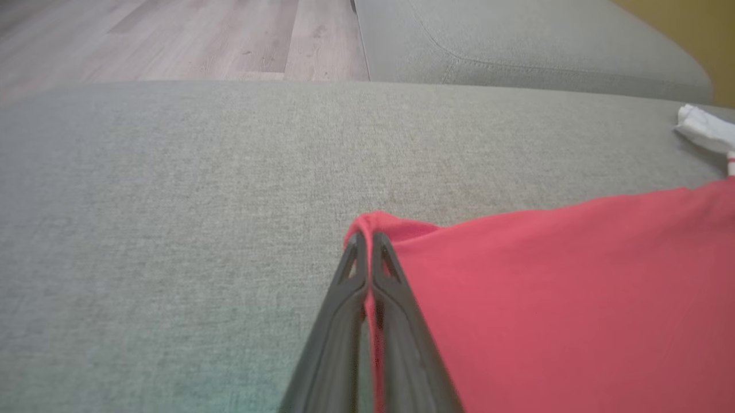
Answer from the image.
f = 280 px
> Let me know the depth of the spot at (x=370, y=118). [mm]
190 mm.
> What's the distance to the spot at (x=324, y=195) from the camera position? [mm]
142 mm.
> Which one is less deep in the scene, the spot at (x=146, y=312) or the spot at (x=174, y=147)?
The spot at (x=146, y=312).
